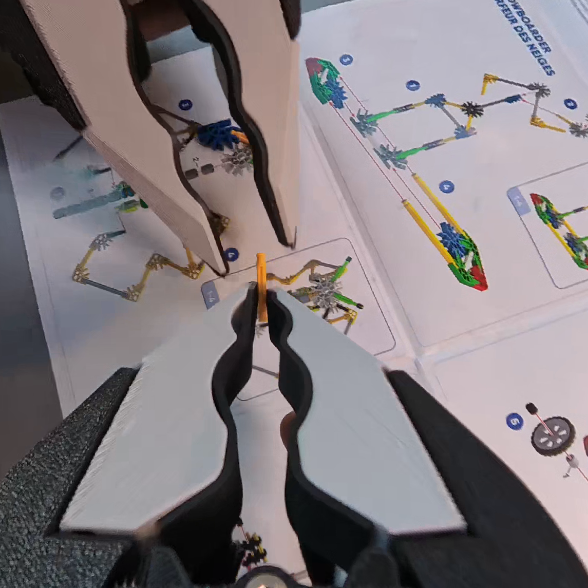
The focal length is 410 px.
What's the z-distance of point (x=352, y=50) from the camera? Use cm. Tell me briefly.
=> The camera is 23.3 cm from point (x=352, y=50).
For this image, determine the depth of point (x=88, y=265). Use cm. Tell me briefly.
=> The depth is 18.0 cm.
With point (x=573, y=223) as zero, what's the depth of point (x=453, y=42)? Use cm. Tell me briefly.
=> Close to 3.6 cm.
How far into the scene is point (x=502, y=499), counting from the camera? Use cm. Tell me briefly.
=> Maybe 6.8 cm.
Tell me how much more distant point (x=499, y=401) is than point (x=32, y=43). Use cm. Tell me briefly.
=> About 5.5 cm.
